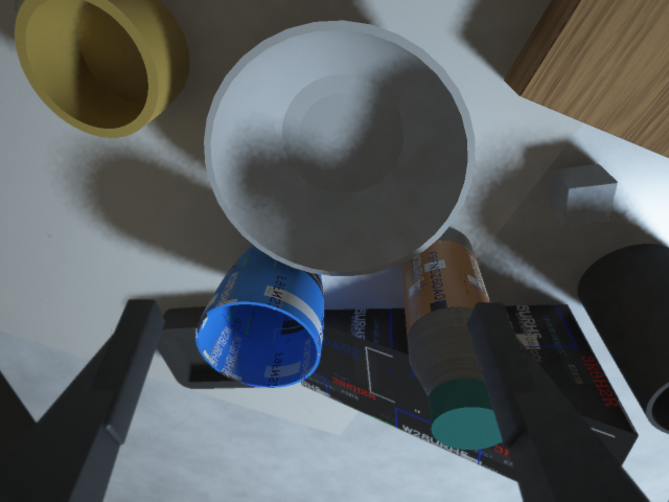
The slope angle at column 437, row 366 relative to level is 69°.
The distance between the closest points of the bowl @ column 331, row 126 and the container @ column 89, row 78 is 2.4 cm.
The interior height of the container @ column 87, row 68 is 3.5 cm.
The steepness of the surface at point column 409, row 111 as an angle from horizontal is 39°.
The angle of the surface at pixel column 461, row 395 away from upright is 0°.
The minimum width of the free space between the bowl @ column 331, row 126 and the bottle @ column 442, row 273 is 1.5 cm.
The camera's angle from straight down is 36°.
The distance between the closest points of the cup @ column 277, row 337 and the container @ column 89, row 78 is 8.3 cm.
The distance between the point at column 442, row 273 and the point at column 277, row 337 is 11.2 cm.
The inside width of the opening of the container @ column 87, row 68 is 5.1 cm.
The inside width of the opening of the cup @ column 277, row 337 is 6.3 cm.
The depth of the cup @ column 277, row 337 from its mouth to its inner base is 7.0 cm.
